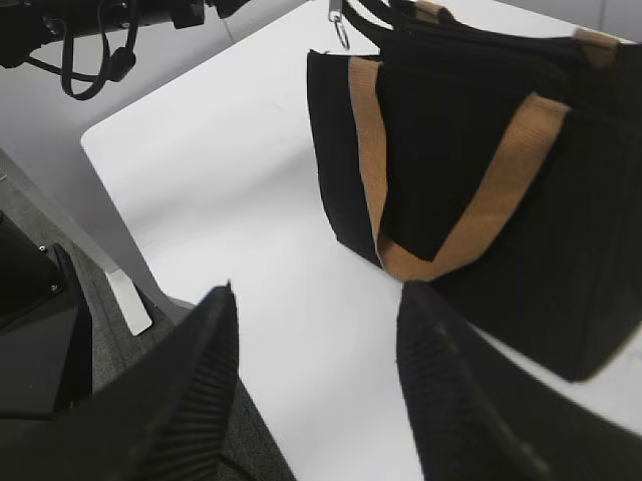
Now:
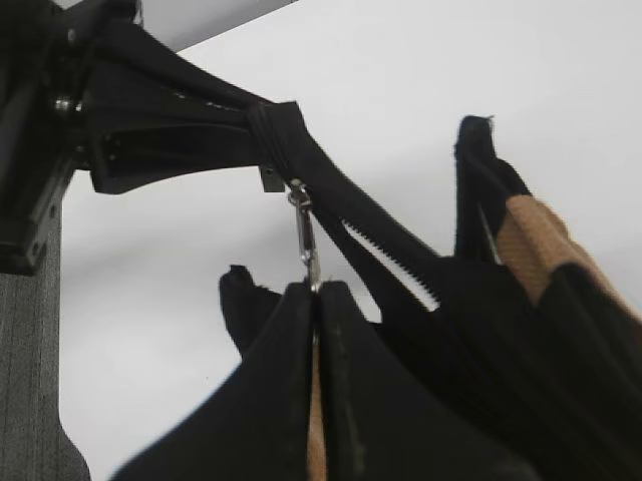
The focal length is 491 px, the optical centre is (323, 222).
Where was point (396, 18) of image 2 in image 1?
[333, 49]
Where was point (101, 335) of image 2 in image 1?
[184, 252]
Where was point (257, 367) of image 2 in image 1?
on the gripper
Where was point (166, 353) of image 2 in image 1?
[235, 246]
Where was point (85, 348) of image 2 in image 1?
[174, 262]
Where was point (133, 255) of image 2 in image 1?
[190, 208]
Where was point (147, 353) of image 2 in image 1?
[222, 250]
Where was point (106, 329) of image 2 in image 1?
[186, 248]
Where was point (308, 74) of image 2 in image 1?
[283, 88]
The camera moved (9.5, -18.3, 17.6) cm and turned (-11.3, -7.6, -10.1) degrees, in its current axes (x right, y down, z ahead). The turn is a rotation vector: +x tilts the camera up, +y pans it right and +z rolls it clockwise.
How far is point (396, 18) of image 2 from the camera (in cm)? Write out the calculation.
In image 1: (333, 49)
Lens distortion: small
Without the rotation = (333, 49) rotated by (11.3, 7.6, 10.1) degrees = (446, -62)
Disparity in y = -62 - 18 = -80 px
Pixels from centre = -62 - 222 = -284 px
Depth = (focal length * move down - pixels from centre * move ahead) / disparity = (491 * (-18.3) - (-284) * 17.6) / (-80) = (-8985.3 - (-4998.4)) / (-80) = -3986.9 / (-80) = 49.8 cm
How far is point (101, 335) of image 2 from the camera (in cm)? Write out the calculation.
In image 1: (184, 252)
Lens distortion: small
Without the rotation = (184, 252) rotated by (11.3, 7.6, 10.1) degrees = (256, 137)
Disparity in y = 137 - 335 = -198 px
Pixels from centre = 137 - 222 = -85 px
Depth = (focal length * move down - pixels from centre * move ahead) / disparity = (491 * (-18.3) - (-85) * 17.6) / (-198) = (-8985.3 - (-1496)) / (-198) = -7489.3 / (-198) = 37.8 cm
